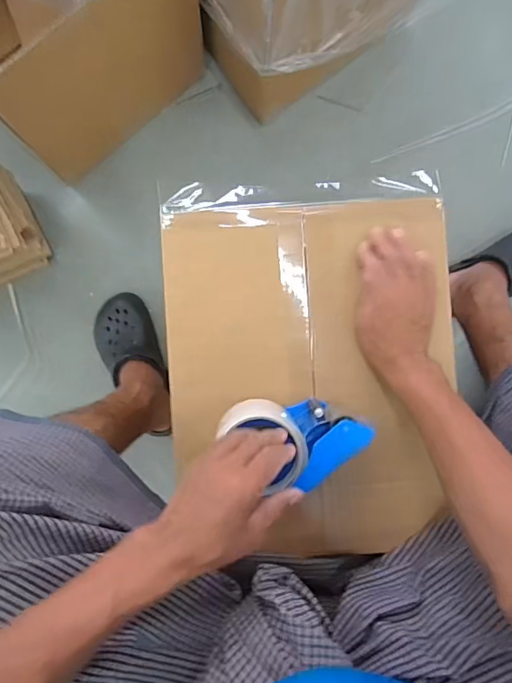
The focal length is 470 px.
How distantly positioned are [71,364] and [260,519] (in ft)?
1.791

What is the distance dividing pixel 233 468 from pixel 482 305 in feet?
1.632

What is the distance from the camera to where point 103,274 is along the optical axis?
0.820 meters

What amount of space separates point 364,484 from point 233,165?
57.3 centimetres

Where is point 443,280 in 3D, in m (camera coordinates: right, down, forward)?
(0.208, -0.068, 0.520)

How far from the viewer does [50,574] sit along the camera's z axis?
0.394m

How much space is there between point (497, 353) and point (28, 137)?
713 millimetres

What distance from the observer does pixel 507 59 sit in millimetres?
799

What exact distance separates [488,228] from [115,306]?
0.697m

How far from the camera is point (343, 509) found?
0.527 meters

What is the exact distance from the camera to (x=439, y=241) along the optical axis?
1.712 ft

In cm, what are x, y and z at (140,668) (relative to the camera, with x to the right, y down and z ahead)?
(-9.8, 27.6, 39.7)

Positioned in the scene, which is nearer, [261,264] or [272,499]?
[272,499]

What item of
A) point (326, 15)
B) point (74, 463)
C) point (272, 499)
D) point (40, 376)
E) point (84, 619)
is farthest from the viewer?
point (40, 376)

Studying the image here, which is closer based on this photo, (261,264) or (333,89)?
(261,264)

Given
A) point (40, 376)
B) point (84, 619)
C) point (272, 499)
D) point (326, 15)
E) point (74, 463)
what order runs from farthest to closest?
1. point (40, 376)
2. point (326, 15)
3. point (74, 463)
4. point (272, 499)
5. point (84, 619)

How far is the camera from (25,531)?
1.303ft

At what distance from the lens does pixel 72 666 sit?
326mm

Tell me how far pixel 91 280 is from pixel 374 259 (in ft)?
1.716

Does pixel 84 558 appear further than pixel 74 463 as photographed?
No

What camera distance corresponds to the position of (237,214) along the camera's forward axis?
1.712 feet

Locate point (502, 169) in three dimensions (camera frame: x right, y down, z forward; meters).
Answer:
(0.442, -0.308, 0.844)

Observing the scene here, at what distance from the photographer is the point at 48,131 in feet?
2.225
